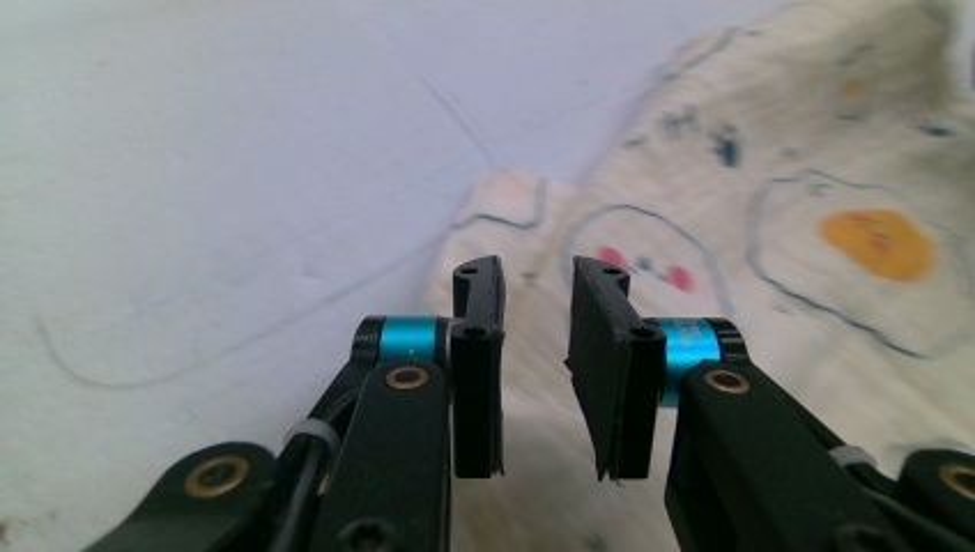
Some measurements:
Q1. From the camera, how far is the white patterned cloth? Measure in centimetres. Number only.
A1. 19.6

